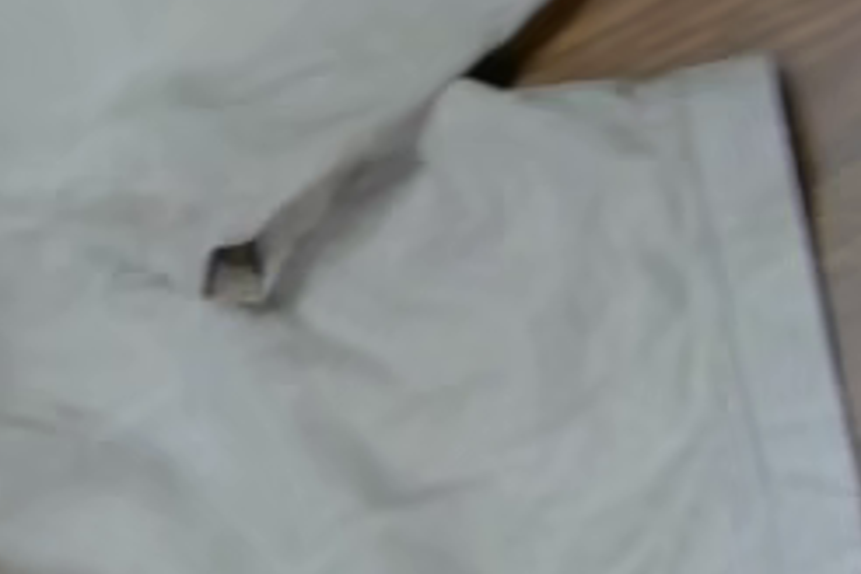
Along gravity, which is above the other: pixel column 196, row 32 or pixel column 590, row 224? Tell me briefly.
Pixel column 590, row 224 is higher.
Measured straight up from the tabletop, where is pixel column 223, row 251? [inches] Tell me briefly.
It's 1.5 inches up.
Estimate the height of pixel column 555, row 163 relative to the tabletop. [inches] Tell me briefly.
It's 1.1 inches up.
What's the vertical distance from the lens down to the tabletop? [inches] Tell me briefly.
The camera is at 14.9 inches.
